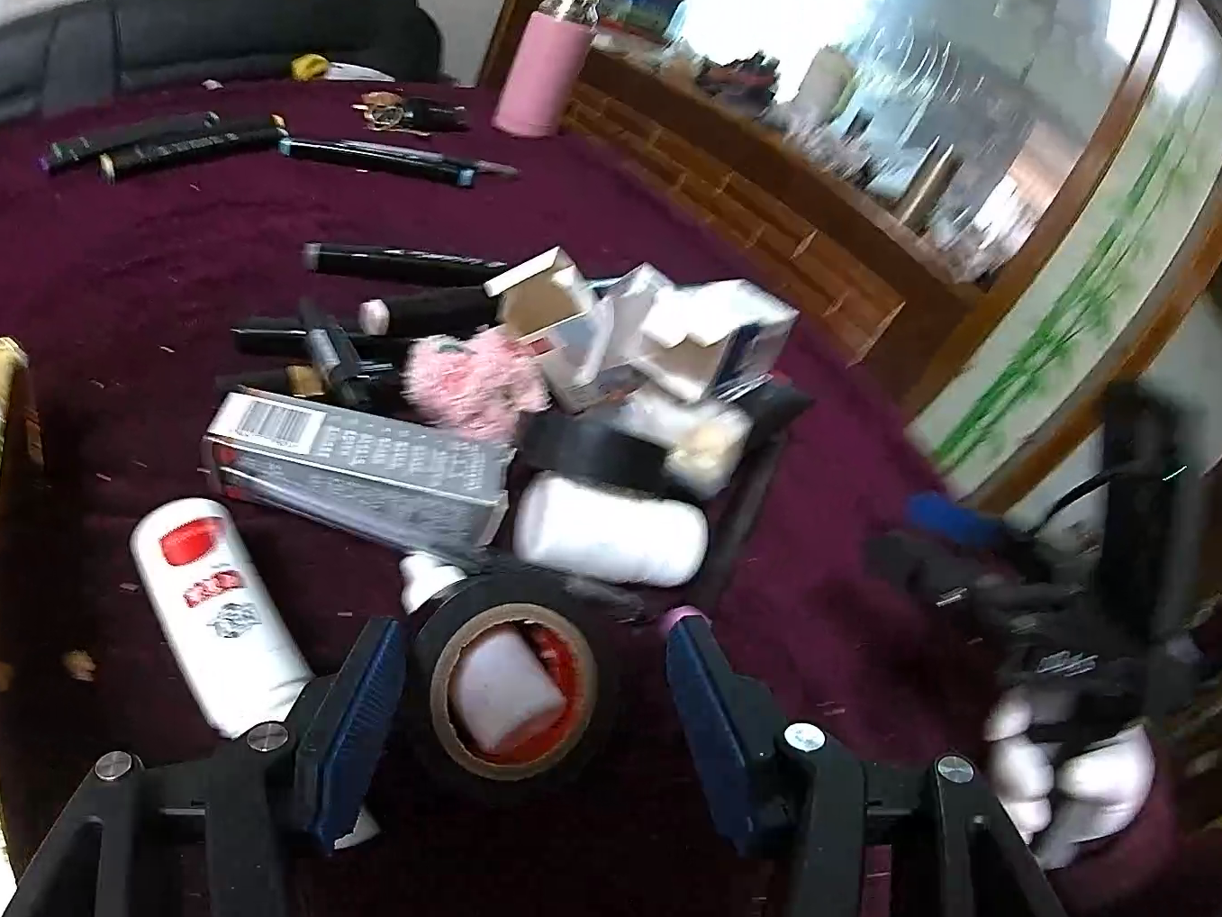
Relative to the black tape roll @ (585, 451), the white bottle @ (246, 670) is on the left in the image.
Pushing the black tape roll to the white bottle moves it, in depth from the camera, closer
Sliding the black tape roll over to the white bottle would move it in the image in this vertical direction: down.
